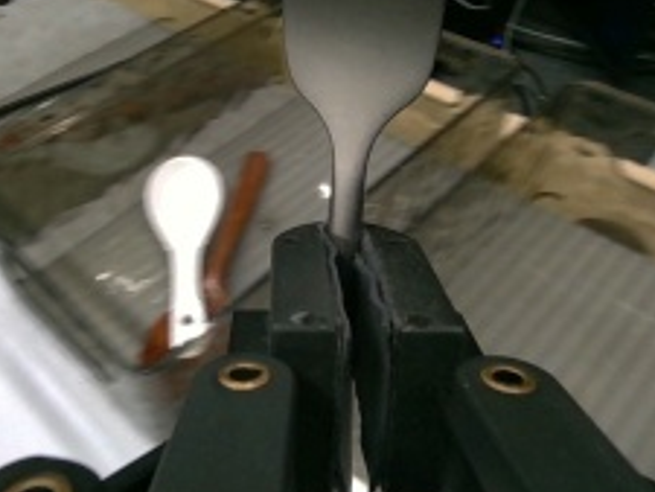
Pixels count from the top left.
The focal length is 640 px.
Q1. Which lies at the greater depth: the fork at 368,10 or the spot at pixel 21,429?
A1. The spot at pixel 21,429.

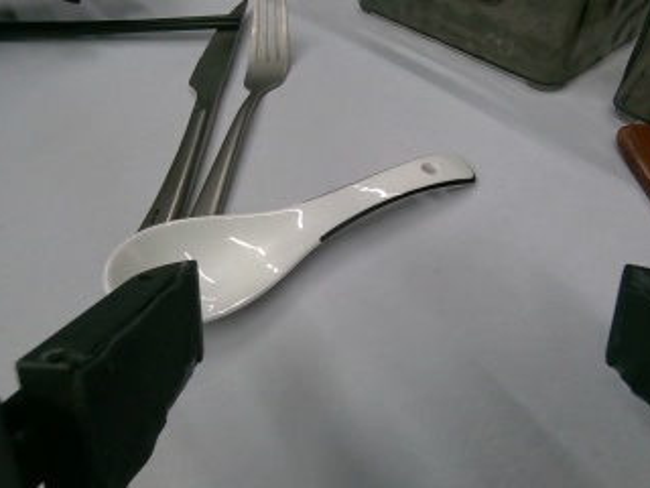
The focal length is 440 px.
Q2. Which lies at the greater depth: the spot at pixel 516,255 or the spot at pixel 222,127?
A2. The spot at pixel 222,127.

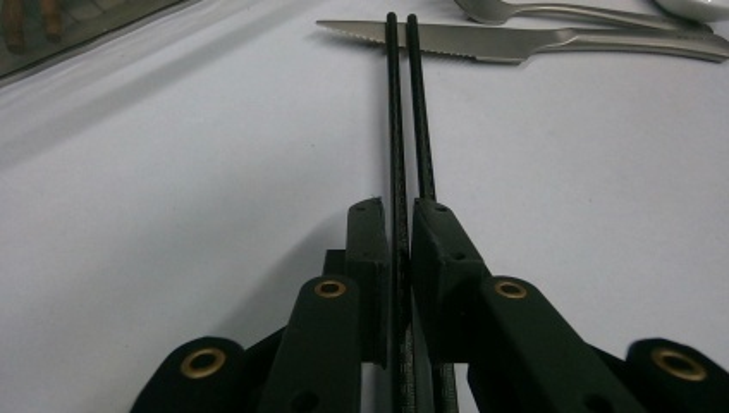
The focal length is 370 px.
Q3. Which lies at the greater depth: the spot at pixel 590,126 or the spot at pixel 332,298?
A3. The spot at pixel 590,126.

